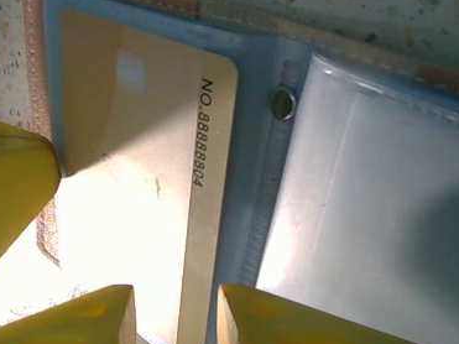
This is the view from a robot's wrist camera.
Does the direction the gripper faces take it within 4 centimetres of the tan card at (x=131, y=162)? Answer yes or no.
yes
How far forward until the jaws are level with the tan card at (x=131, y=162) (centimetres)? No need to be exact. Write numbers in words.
three centimetres
